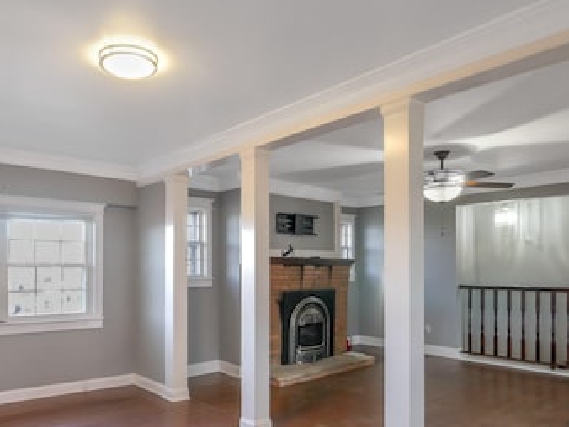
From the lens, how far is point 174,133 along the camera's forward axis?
421 cm

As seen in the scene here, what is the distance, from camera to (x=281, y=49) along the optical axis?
8.93 ft

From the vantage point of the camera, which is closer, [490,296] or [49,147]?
[49,147]

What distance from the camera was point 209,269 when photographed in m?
6.22

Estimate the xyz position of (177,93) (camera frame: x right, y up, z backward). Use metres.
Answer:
(-0.73, 0.78, -3.28)

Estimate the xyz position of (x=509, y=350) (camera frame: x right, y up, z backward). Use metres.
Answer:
(2.99, -1.89, -6.68)

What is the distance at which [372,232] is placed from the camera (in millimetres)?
8388

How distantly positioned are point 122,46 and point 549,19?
2.02m

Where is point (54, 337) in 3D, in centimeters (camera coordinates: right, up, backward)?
(-239, -129, -469)

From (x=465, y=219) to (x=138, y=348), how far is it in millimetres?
4912

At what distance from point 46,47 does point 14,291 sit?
115 inches

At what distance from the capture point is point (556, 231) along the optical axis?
6582mm

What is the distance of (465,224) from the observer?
7.29 m

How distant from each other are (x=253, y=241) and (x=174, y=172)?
142cm

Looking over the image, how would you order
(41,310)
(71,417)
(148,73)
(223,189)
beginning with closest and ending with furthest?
(148,73), (71,417), (41,310), (223,189)

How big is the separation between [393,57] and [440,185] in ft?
7.43

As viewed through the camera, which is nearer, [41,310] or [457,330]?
[41,310]

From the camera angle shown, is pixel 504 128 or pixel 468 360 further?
pixel 468 360

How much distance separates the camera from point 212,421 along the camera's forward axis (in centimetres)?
406

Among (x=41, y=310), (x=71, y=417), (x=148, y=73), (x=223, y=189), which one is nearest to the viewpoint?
(x=148, y=73)

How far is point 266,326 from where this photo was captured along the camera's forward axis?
12.6ft

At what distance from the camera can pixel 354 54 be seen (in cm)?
281

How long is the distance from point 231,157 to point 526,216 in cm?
450
